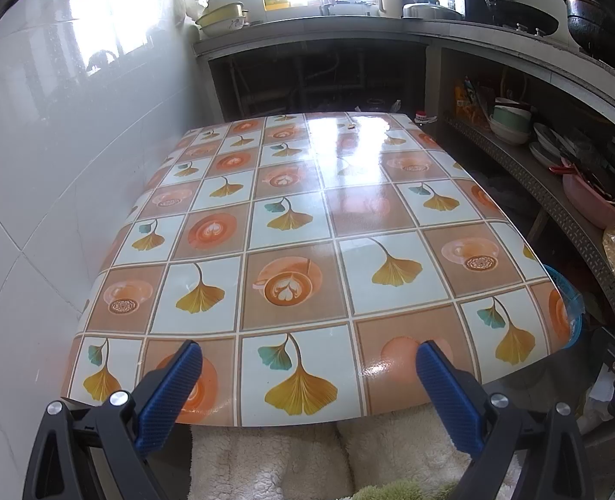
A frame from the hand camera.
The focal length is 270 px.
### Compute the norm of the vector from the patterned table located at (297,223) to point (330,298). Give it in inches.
The actual distance between the patterned table located at (297,223) and point (330,298) is close to 4.4 inches.

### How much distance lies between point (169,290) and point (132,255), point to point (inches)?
The vector from point (169,290) to point (132,255) has a length of 4.0 inches.

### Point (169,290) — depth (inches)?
The camera is separated from point (169,290) by 10.2 inches.

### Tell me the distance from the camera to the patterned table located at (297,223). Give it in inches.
From where the picture was taken, the patterned table located at (297,223) is about 12.3 inches away.

